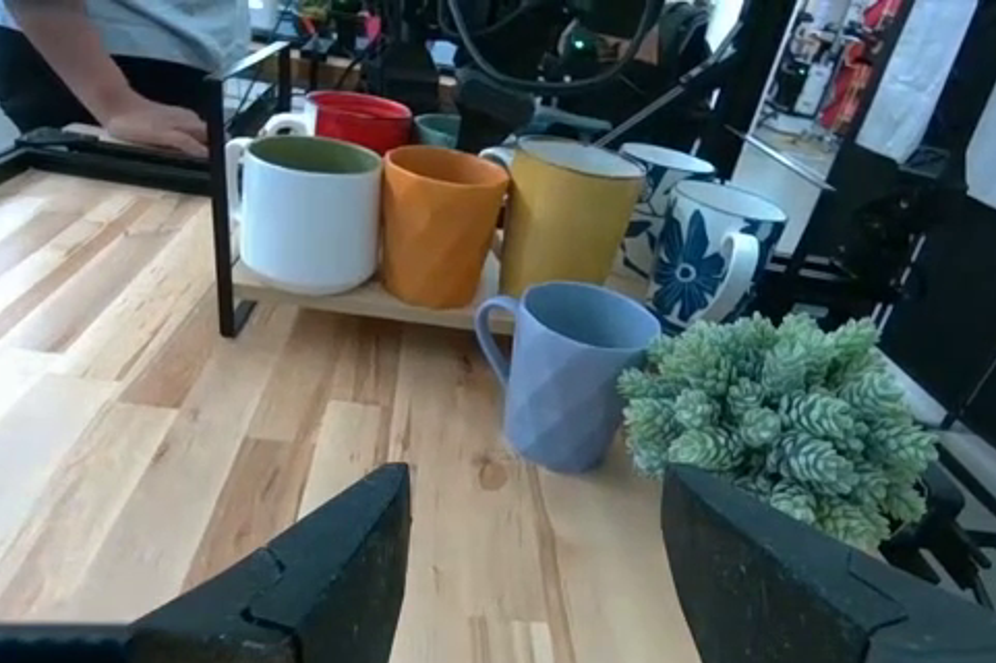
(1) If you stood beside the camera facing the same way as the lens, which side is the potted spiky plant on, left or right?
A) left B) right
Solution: B)
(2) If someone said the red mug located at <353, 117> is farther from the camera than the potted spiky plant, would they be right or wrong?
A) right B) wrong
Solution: A)
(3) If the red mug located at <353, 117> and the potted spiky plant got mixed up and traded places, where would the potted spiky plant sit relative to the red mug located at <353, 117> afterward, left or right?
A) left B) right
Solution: A)
